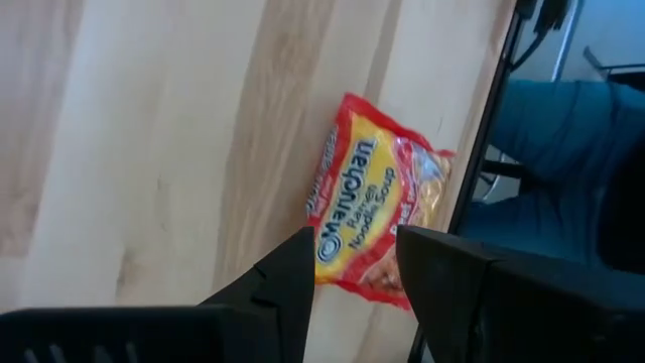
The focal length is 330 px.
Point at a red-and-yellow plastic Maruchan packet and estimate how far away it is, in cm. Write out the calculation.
Position in the image: (379, 183)
Opposite edges: (348, 289), (397, 124)
Size in pixels = sqrt((397 - 348)**2 + (289 - 124)**2) = 172 px
Real size ~ 13.1 cm
Depth = focal length * real size / size in pixels = 330 * 13.1 / 172 = 25.1 cm
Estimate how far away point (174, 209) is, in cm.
20.4
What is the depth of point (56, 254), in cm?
17.7
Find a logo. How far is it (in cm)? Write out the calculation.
Position in the image: (330, 246)
Opposite edges: (323, 261), (335, 234)
Size in pixels = sqrt((335 - 323)**2 + (261 - 234)**2) = 30 px
Real size ~ 2.1 cm
Depth = focal length * real size / size in pixels = 330 * 2.1 / 30 = 23.1 cm
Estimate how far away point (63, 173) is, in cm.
17.1
